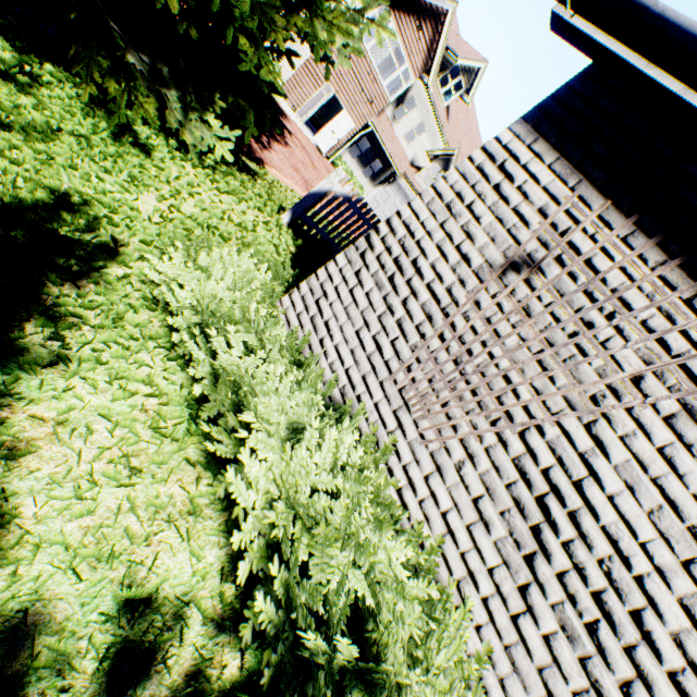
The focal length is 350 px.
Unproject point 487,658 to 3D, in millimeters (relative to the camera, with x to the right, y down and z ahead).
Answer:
(764, 1705, 1918)

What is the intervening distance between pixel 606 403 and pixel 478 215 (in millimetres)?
1597

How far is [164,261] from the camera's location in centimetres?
330

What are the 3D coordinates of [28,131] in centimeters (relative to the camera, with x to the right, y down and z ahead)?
(-314, -214, 343)

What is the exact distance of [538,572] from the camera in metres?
2.05

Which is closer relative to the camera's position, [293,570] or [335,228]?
[293,570]

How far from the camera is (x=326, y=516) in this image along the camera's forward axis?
202 centimetres

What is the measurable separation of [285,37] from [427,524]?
20.2 ft

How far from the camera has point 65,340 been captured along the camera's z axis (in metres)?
2.44

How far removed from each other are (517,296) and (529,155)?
3.70ft

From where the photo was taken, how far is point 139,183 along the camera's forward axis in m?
4.35

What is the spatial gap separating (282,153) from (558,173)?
38.9 ft

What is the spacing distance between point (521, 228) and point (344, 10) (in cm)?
553

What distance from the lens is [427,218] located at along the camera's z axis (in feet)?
9.60

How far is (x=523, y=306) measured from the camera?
7.91 ft

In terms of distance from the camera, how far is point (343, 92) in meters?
18.2

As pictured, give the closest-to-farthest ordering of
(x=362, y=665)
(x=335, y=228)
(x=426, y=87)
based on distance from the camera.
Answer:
1. (x=362, y=665)
2. (x=335, y=228)
3. (x=426, y=87)

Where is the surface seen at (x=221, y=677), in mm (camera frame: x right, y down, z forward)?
(-645, 1674, 1771)

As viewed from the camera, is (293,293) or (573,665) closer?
(573,665)

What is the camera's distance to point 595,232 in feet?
7.56

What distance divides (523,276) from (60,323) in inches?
130

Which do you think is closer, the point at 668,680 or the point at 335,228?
the point at 668,680

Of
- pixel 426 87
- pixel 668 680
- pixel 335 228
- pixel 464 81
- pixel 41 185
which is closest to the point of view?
pixel 668 680
